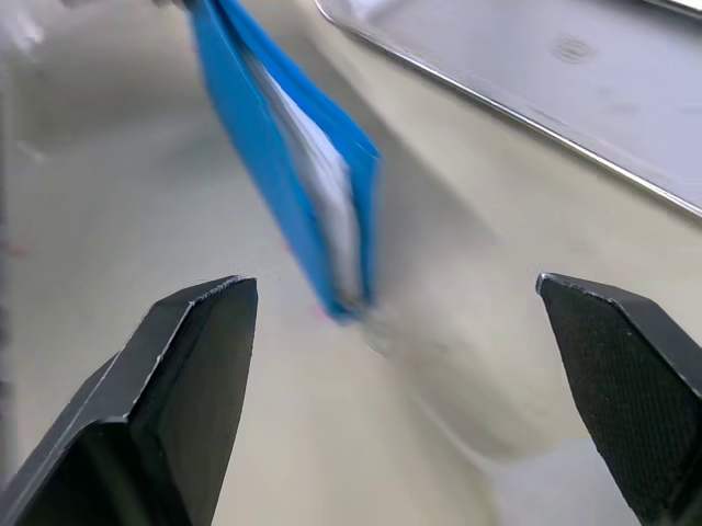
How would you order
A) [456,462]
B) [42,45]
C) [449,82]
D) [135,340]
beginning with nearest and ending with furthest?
[135,340] → [456,462] → [449,82] → [42,45]

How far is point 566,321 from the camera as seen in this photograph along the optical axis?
89mm

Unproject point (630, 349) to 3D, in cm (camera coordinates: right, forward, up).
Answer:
(4.5, 6.8, -1.5)

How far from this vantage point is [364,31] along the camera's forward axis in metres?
0.289

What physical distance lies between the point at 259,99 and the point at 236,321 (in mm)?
111

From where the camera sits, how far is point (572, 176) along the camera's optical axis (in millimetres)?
209

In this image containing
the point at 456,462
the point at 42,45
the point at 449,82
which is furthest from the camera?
the point at 42,45

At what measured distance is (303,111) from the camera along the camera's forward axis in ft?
0.516

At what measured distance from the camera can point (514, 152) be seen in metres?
0.221

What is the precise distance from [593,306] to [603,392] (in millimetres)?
15

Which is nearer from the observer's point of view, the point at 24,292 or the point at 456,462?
the point at 456,462

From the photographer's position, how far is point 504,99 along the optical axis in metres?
0.234

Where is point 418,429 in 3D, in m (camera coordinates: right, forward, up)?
(0.024, 0.154, -0.061)

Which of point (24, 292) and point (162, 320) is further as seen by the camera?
point (24, 292)

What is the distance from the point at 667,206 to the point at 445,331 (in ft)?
0.396

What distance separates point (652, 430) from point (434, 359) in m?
0.104

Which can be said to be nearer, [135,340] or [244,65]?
[135,340]

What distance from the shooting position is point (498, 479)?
14.2cm

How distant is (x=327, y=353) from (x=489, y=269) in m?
0.078

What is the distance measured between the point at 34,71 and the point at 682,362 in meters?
0.376

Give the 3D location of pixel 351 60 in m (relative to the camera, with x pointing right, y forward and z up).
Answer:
(0.001, 0.273, 0.124)

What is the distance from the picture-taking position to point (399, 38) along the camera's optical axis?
0.275 metres

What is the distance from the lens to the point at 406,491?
142mm
